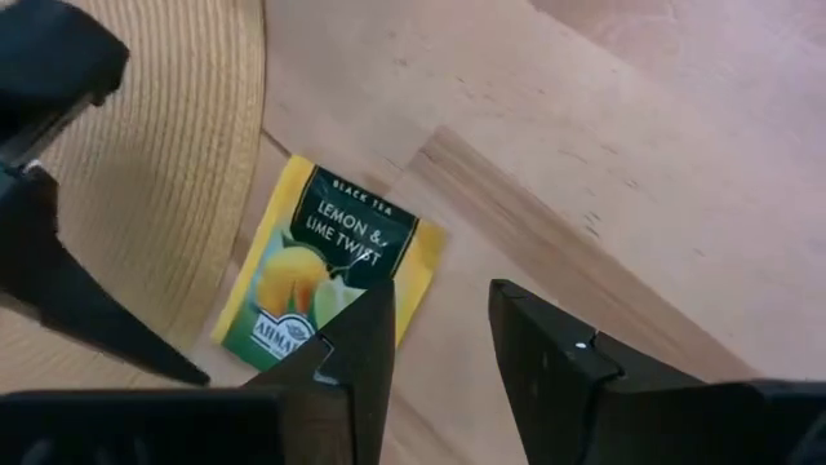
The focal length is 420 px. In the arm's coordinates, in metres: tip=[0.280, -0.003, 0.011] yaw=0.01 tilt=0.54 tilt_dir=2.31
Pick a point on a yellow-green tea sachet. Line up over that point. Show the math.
Yellow-green tea sachet: at (340, 240)
Going straight down, the gripper lands at: (471, 296)
Gap right in the image: about -0.044 m
Gap up in the image: about 0.016 m
Image right, in the arm's axes = (cos(yaw), sin(yaw)) = (cos(0.01), sin(0.01)) = (1.000, 0.010)
Image up, in the arm's axes = (-sin(yaw), cos(yaw)) = (-0.010, 1.000)
Move = gap right * image right + gap up * image up = -0.044 * (1.000, 0.010) + 0.016 * (-0.010, 1.000) = (-0.044, 0.016) m
Goal = tip + move = (0.280, -0.003) + (-0.044, 0.016) = (0.236, 0.013) m
Length of the move = sqrt((-0.044)^2 + 0.016^2) = 0.047 m
Lined up already (within 0.02 m)? 0.047 >= 0.02, so no
